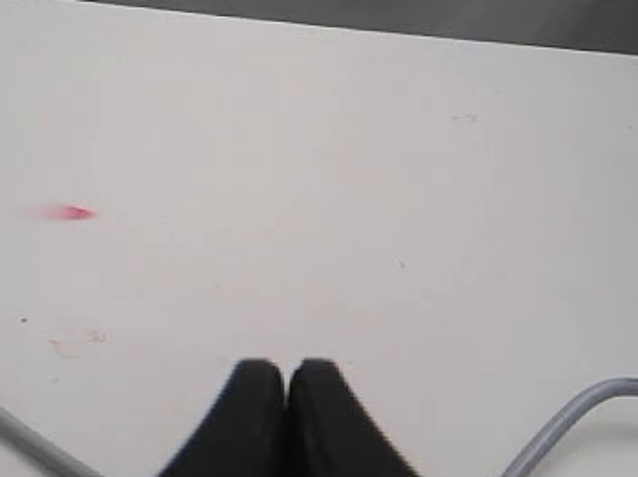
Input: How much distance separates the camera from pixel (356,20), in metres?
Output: Pixel (356,20) sits about 1.271 metres away.
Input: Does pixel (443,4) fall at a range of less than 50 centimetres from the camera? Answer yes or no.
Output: no
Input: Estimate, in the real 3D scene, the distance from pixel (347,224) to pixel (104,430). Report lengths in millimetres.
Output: Close to 180 millimetres.
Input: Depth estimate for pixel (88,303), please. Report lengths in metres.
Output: It's roughly 0.407 metres from the lens.
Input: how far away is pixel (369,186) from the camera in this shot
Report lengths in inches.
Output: Roughly 20.0 inches.
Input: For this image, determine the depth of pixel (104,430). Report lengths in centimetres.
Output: It's 34.7 centimetres away.
